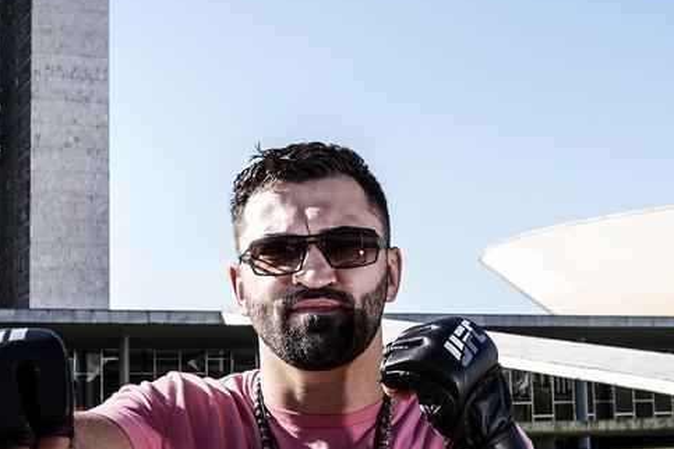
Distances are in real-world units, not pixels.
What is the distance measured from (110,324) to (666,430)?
18598mm

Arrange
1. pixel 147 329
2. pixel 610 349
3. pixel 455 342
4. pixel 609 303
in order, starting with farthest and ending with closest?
pixel 609 303
pixel 147 329
pixel 610 349
pixel 455 342

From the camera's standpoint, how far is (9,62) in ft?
228

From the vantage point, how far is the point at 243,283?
80.1 inches

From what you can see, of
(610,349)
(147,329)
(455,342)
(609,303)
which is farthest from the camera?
(609,303)

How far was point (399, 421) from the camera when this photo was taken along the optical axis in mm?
1995

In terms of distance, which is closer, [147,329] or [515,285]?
[147,329]

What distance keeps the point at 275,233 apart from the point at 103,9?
6598 cm

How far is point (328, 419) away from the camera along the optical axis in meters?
1.98

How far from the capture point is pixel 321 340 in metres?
1.91

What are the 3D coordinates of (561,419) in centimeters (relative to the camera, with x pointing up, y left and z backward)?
(-653, -752, -4138)

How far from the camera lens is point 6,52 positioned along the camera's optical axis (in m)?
70.0

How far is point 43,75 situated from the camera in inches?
2525

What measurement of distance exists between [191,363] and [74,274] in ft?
73.8

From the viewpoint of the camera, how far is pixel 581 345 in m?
29.0

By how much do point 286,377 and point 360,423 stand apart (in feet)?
0.46

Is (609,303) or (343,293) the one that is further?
(609,303)

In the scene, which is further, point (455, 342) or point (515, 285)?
point (515, 285)

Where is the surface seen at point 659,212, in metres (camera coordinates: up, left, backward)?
(0.40, -11.36, -43.81)

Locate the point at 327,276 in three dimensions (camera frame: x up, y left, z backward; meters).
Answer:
(-0.08, 0.02, -1.92)

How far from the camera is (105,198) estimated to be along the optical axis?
6452 cm

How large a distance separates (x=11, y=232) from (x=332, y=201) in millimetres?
67237

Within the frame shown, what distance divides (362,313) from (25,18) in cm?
6713
